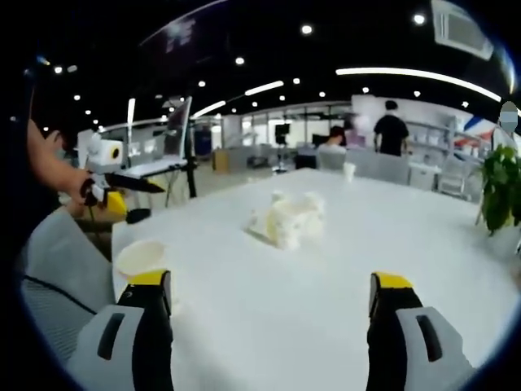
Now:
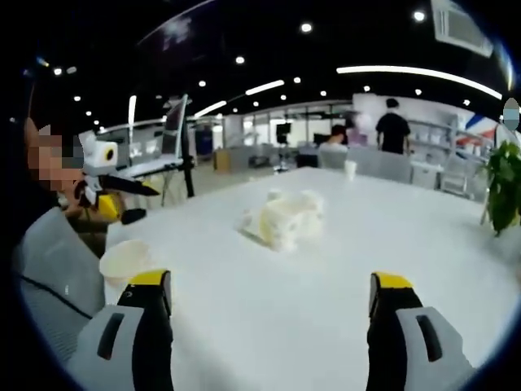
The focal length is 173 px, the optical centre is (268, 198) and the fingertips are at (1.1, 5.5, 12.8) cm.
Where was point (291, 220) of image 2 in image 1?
[294, 220]
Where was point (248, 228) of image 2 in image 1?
[254, 227]
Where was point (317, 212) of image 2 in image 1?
[318, 213]
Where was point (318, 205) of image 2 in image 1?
[319, 207]
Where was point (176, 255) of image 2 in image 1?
[180, 254]
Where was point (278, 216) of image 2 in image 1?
[283, 216]
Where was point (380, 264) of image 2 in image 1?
[380, 264]
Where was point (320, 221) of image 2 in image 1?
[321, 222]
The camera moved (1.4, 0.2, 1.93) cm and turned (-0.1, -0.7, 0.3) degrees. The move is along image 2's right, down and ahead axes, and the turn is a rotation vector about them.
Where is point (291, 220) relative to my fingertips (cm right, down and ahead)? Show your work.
Same point in image 1: (294, 220)
Lens distortion: small
Without the rotation = (294, 220) rotated by (0.1, 0.7, -0.3) degrees = (296, 220)
Shift in x = 296 − 291 = 5 px, too small to triangulate
Estimated depth ≈ 27.8 cm
Right of the camera = (x − centre x) × depth ÷ focal length = (291 − 268) × 27.8 ÷ 173 = 3.7 cm
Down from the camera = (y − centre y) × depth ÷ focal length = (220 − 198) × 27.8 ÷ 173 = 3.5 cm
Offset = (right, down, depth) − fingertips = (3.7, 3.5, 27.8) − (1.1, 5.5, 12.8) = (2.6, -2.0, 15.0) cm
Between the fingers? no
